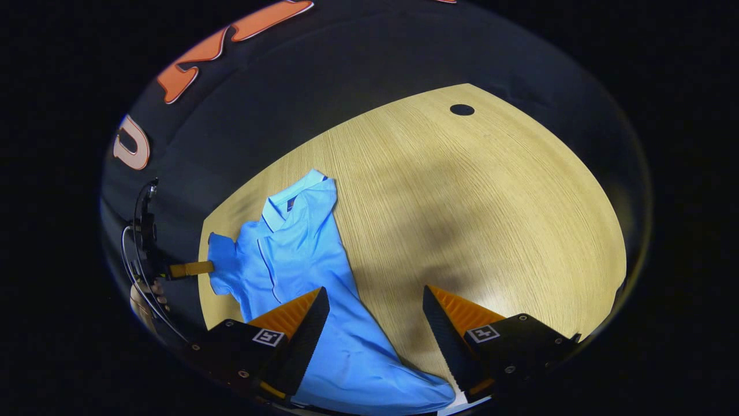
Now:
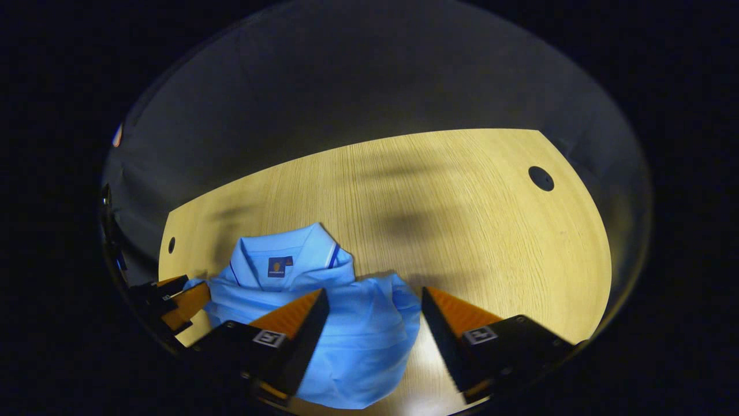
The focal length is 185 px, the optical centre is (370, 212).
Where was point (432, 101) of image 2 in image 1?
[365, 88]
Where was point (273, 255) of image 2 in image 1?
[290, 198]
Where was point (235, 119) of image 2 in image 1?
[251, 129]
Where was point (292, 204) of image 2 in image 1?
[298, 170]
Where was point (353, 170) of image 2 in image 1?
[330, 142]
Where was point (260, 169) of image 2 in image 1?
[273, 160]
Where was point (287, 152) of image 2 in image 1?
[289, 143]
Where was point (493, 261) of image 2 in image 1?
[420, 160]
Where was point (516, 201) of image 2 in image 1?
[437, 126]
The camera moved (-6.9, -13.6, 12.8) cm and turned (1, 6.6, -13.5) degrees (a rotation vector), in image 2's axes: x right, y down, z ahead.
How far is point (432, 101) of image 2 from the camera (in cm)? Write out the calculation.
Same point in image 1: (365, 88)
Lens distortion: too large to triangulate
Depth ≈ 22.5 cm
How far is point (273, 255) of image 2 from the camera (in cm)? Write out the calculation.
Same point in image 1: (290, 198)
Lens distortion: too large to triangulate
Depth ≈ 21.3 cm
